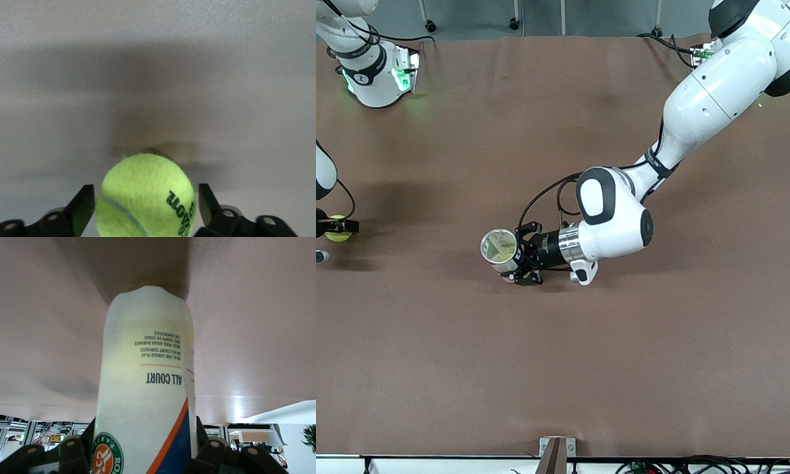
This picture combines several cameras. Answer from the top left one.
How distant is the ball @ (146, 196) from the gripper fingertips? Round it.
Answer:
6cm
